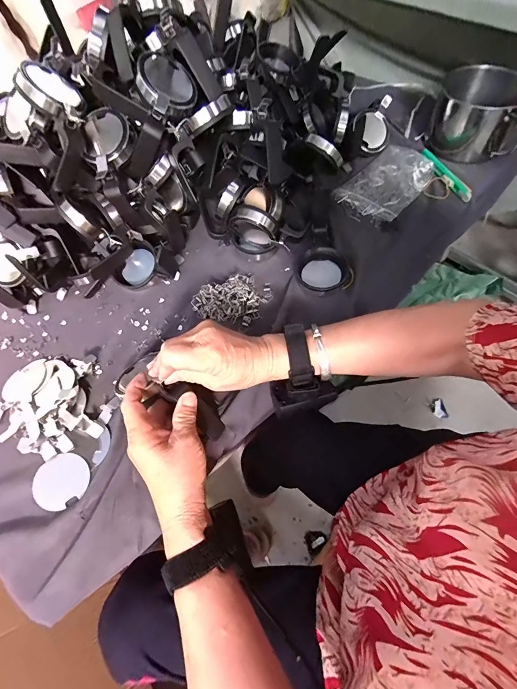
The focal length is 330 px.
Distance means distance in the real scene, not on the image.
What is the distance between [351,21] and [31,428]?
901 mm

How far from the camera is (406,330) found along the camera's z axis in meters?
0.34

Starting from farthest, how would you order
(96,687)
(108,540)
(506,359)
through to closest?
(96,687), (108,540), (506,359)

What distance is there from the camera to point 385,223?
498 mm

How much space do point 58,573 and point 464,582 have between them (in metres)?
0.33

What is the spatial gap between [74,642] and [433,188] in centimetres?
84.3

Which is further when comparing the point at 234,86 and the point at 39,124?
the point at 234,86

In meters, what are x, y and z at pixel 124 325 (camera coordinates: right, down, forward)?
(-0.183, -0.026, 0.451)

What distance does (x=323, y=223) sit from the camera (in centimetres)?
47.0

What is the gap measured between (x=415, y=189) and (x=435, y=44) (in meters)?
0.27

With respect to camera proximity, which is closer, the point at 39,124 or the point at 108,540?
the point at 108,540

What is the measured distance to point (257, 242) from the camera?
510 mm

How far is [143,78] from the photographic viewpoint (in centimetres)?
36.6

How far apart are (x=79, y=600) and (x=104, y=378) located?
0.22 metres

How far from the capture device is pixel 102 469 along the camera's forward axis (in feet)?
1.19

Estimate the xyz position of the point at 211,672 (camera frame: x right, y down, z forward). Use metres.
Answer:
(-0.033, 0.229, 0.231)

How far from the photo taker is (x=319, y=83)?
1.685 ft

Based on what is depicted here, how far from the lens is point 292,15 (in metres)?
0.76

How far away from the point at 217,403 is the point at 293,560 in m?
0.53

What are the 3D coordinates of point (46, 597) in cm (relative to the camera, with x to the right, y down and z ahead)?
(-19.2, 22.9, 30.0)

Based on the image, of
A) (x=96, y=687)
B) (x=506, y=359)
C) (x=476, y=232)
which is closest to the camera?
(x=506, y=359)

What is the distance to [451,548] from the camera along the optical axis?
0.22 metres

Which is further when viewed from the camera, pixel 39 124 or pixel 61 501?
pixel 39 124
